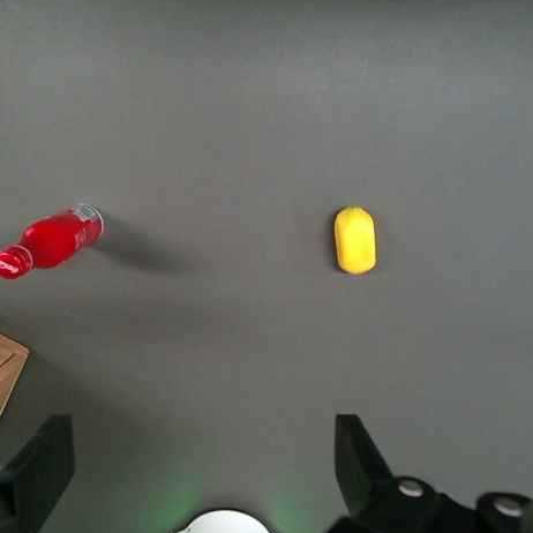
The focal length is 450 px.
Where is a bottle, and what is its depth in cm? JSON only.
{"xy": [58, 235], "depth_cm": 46.3}
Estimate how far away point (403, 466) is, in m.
0.659
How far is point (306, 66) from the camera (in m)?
0.503
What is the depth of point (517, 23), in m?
0.478
